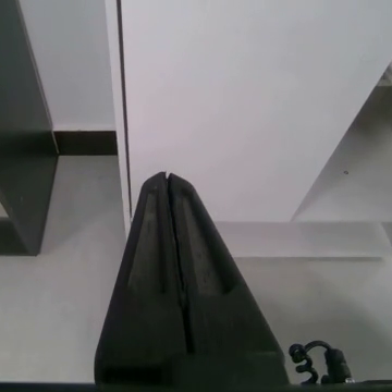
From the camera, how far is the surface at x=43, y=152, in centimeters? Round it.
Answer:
64
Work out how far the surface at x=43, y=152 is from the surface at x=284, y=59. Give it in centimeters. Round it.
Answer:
48
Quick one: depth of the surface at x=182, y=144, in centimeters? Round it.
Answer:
41
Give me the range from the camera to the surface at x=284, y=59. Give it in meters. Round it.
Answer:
0.33
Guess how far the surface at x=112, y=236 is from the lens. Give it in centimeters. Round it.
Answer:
65
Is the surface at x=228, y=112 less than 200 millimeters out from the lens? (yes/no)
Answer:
no
